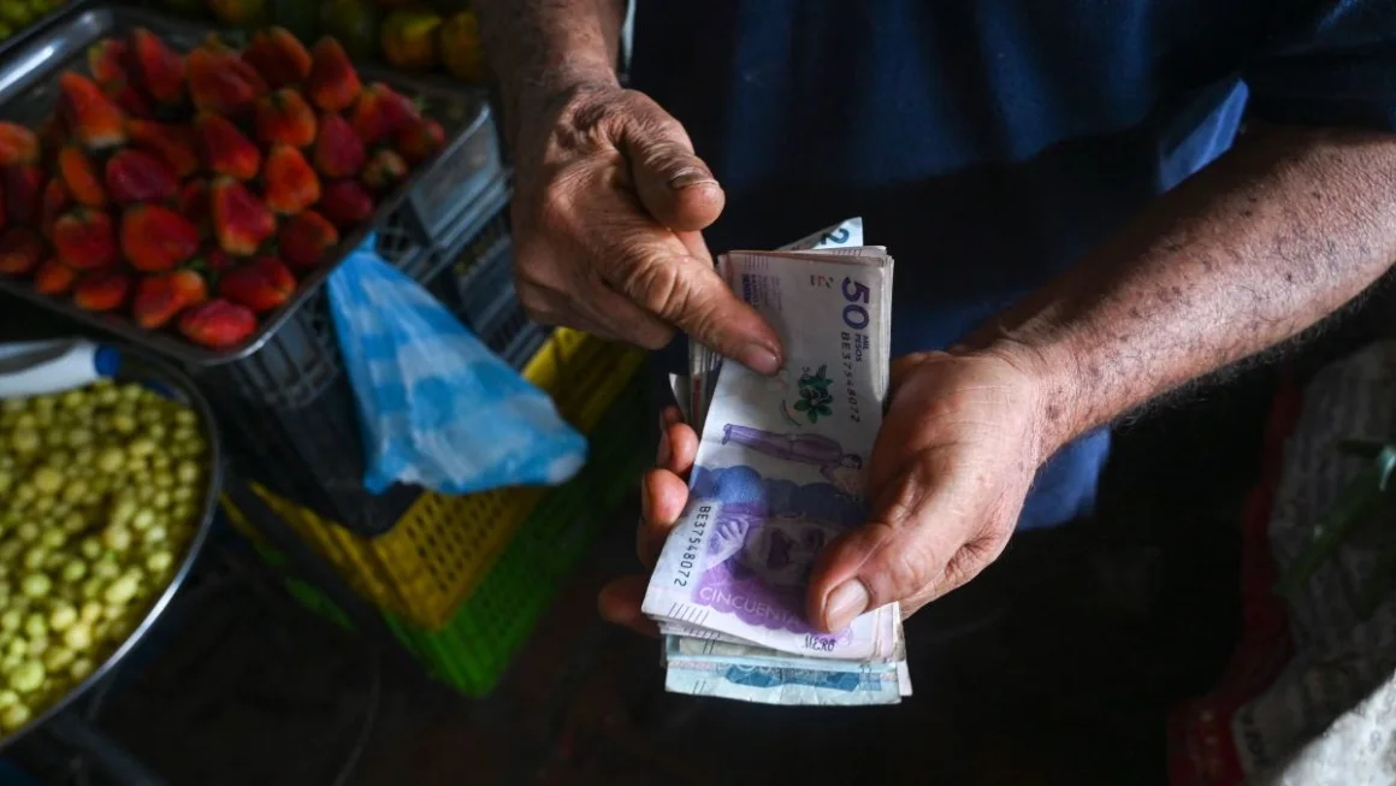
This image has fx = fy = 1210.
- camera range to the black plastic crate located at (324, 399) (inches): 36
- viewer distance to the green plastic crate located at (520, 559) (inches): 47
